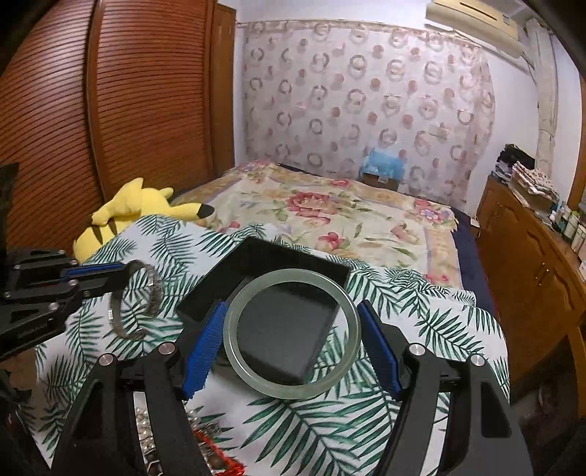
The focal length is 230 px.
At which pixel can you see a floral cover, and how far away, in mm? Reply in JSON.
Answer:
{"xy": [330, 212], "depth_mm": 1026}

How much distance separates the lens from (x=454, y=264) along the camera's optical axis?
2.467ft

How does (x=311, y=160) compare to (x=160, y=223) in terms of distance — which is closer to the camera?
(x=160, y=223)

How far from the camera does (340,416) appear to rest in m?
0.156

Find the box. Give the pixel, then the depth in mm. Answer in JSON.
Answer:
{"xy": [226, 282], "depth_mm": 248}

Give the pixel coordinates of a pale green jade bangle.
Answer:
[234,348]

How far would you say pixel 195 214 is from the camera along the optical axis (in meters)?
0.733

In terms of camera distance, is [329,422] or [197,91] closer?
[329,422]

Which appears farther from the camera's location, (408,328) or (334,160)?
(334,160)

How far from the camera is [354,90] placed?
4.910 feet

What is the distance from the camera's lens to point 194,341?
79 mm

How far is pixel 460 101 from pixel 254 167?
1732mm

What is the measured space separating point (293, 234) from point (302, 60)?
5.556 feet

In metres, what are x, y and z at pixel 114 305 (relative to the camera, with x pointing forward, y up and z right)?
(0.142, -0.049, -0.148)

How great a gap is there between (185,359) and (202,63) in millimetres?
1418

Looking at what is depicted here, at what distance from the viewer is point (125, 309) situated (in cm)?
23.2

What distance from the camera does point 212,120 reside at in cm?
114.9

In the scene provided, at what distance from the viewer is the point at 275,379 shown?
161 mm

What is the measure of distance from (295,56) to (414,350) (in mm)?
2217

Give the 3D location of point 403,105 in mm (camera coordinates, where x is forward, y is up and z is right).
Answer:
(1414, 1155, 912)
